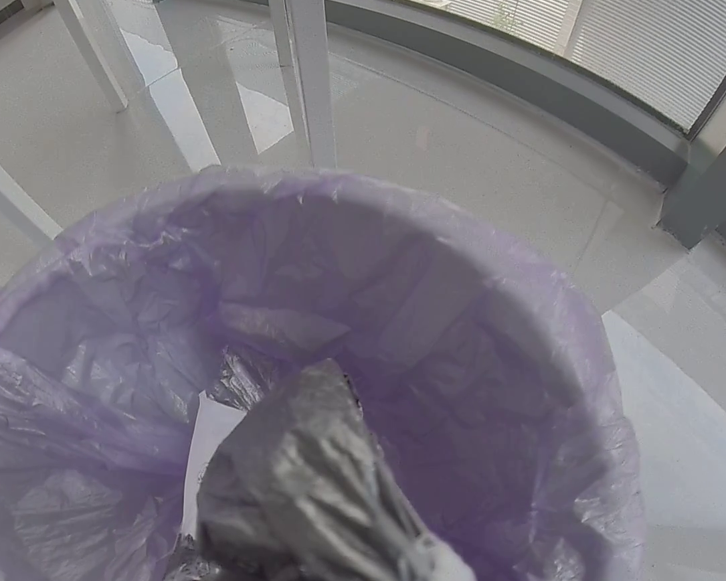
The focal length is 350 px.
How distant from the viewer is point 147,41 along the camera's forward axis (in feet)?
2.104

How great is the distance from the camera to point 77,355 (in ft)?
0.392

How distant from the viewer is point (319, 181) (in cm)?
11.2

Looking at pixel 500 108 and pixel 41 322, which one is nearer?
pixel 41 322

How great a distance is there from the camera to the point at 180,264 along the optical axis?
0.127 metres

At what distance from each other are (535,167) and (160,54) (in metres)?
0.801

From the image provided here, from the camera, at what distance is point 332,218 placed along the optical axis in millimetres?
113

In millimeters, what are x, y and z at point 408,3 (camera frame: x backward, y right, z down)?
(-542, 99, -548)

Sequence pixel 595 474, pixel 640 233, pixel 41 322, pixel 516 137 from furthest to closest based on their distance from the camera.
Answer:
1. pixel 516 137
2. pixel 640 233
3. pixel 41 322
4. pixel 595 474

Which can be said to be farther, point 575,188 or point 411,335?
point 575,188

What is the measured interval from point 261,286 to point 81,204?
1.584 feet

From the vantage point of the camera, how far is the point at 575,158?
17.46 inches

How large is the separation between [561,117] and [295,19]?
1.498ft

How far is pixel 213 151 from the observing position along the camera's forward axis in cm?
44.6

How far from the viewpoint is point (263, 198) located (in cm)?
11.2

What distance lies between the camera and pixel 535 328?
3.66 inches

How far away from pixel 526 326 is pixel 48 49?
4.978ft

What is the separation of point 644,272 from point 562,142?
0.733 ft

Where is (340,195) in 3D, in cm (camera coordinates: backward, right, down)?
(-10.9, -0.7, -3.1)

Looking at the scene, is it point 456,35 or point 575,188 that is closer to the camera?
point 575,188

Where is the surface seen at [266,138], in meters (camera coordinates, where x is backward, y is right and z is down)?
(-0.455, -0.136, -0.217)

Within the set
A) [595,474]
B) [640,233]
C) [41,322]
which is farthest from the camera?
[640,233]

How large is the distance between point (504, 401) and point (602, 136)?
20.93 inches
